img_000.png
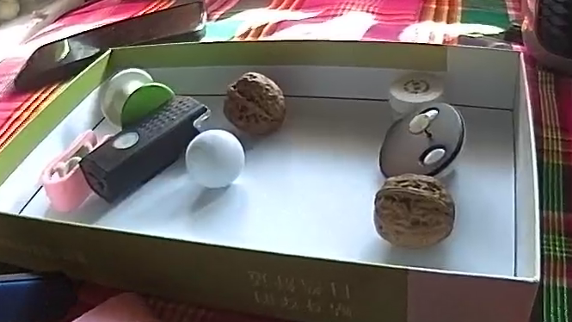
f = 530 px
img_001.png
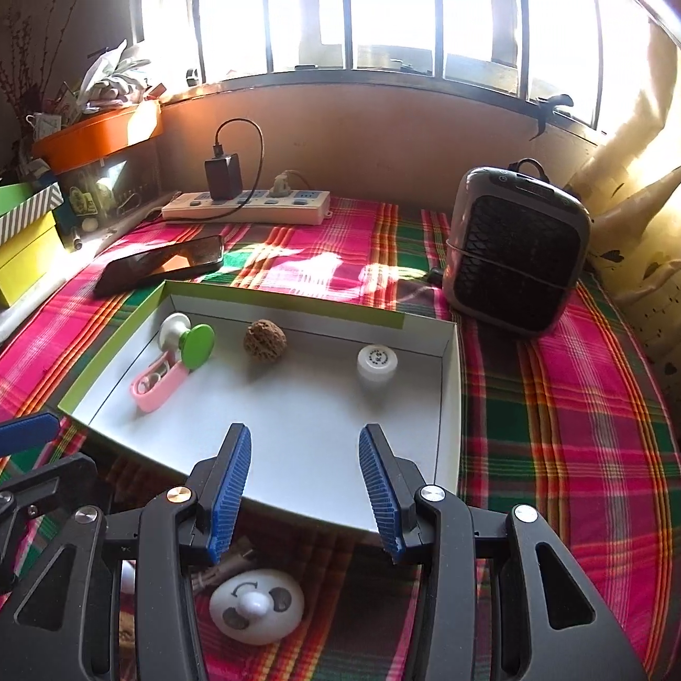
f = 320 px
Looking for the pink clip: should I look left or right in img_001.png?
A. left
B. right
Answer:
A
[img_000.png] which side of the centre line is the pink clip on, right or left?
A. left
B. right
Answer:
A
